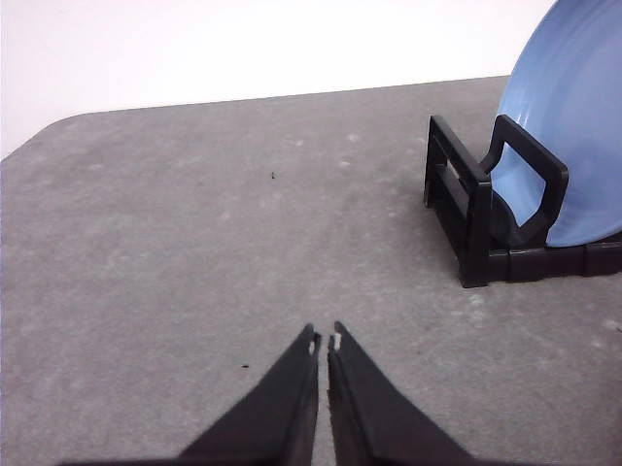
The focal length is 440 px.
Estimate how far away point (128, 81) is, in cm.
68.0
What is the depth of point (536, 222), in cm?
29.3
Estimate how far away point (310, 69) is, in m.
0.682
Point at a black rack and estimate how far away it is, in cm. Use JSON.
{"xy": [493, 248], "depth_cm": 30.4}
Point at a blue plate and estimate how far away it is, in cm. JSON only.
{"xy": [562, 94], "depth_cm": 35.0}
